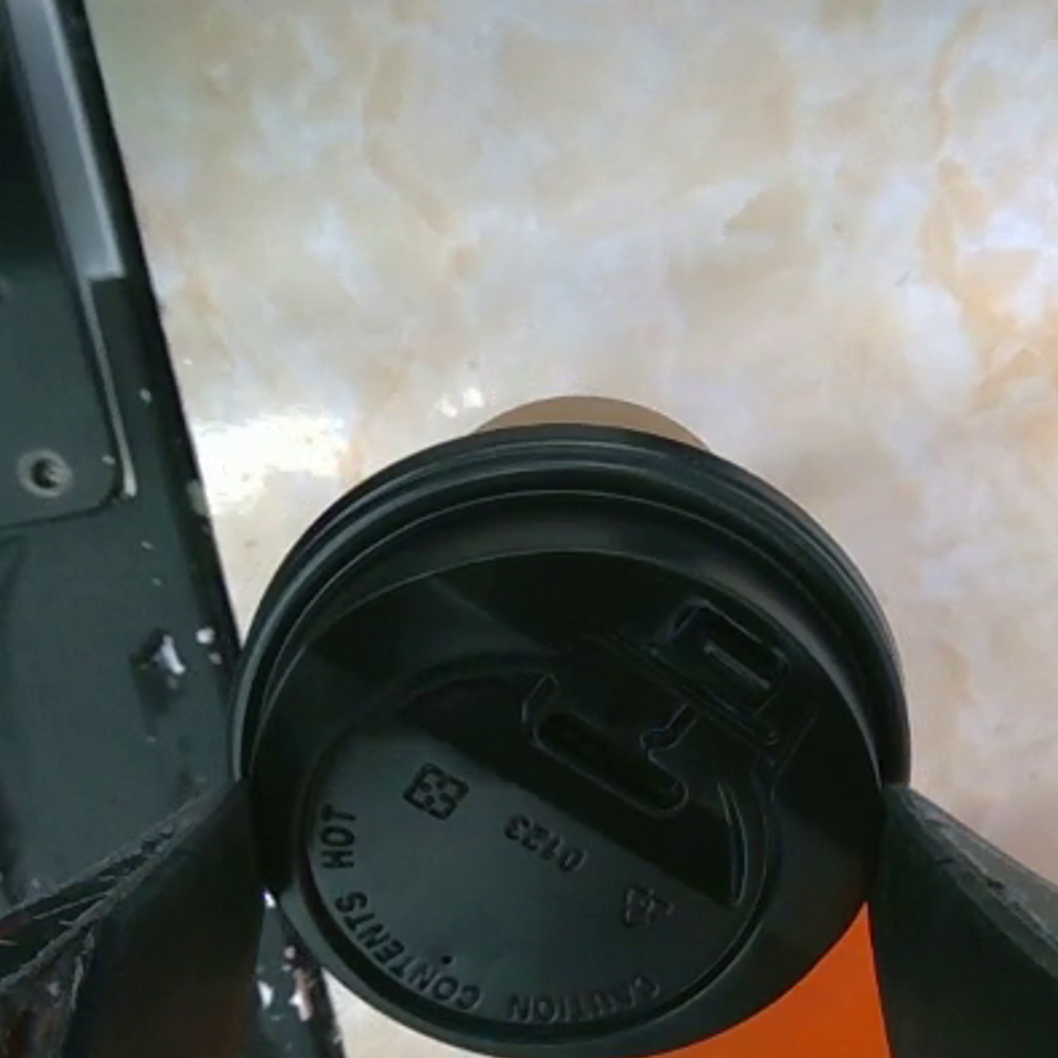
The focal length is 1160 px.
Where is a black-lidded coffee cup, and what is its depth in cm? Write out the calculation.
Location: (574, 729)
Endpoints: (288, 557), (845, 928)
Span in the image = √((845 - 288)² + (928 - 557)²) = 669 px
True span ≈ 8.0 cm
Depth = focal length × true span / span in the image = 1160 × 8.0 / 669 = 13.9 cm
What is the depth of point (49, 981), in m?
0.085
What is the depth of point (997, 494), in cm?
30.6
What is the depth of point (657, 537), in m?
0.129
